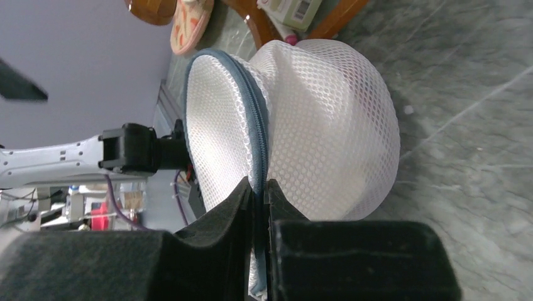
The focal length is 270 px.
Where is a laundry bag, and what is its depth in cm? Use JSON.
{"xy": [291, 121], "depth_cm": 16.0}
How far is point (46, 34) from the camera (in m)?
0.57
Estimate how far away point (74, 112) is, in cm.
67.3
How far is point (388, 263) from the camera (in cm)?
3.1
